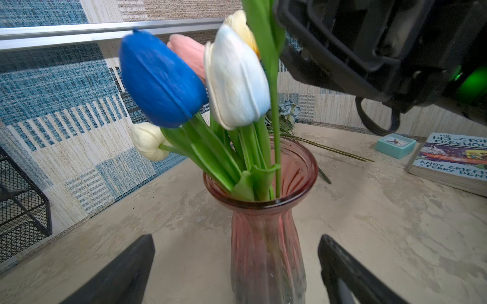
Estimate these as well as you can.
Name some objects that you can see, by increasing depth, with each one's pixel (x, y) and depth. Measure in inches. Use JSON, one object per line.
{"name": "white tulip", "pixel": [147, 137], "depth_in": 6.4}
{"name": "small teal box", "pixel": [397, 146], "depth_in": 17.5}
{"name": "blue artificial flower", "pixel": [288, 107], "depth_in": 25.1}

